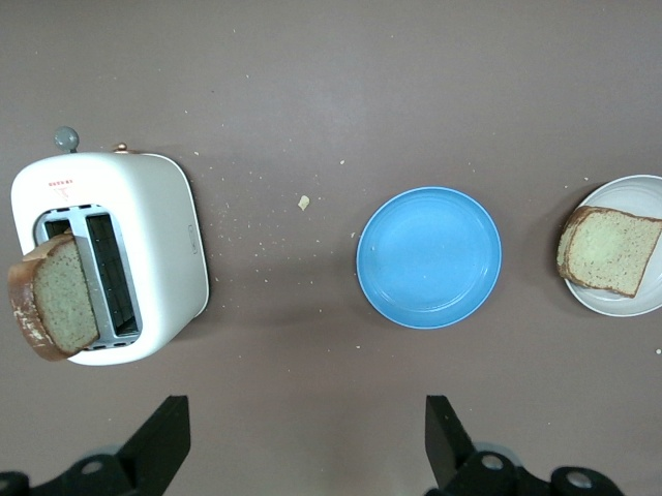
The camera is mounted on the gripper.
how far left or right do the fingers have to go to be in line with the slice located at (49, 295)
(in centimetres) Left by 24.4 cm
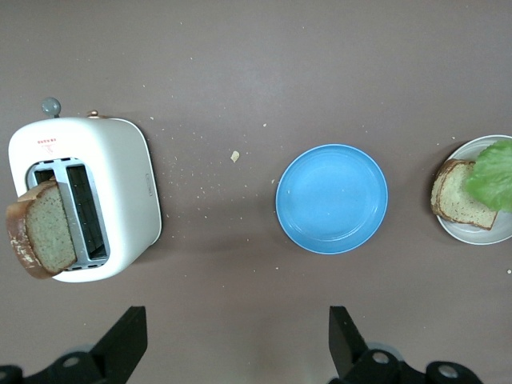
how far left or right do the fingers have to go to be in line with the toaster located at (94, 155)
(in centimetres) Left by 19.8 cm
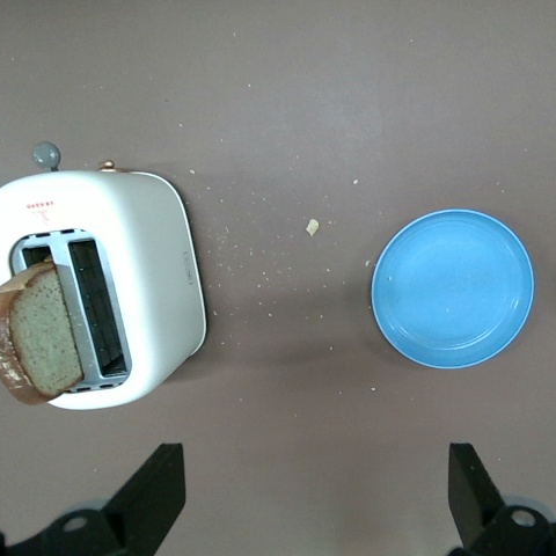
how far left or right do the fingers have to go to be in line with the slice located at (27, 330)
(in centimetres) Left by 24.4 cm
